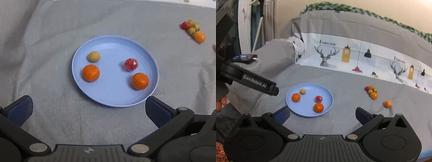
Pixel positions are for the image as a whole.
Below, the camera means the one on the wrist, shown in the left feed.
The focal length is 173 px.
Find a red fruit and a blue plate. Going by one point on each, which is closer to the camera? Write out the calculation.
Red fruit: at (130, 65), depth ≈ 38.6 cm
Blue plate: at (109, 98), depth ≈ 34.9 cm
Compare the depths: 34.9 < 38.6
Answer: blue plate
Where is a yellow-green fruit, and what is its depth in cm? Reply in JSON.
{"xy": [93, 56], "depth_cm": 40.3}
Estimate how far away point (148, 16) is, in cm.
55.3
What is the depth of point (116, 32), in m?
0.490
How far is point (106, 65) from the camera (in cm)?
40.5
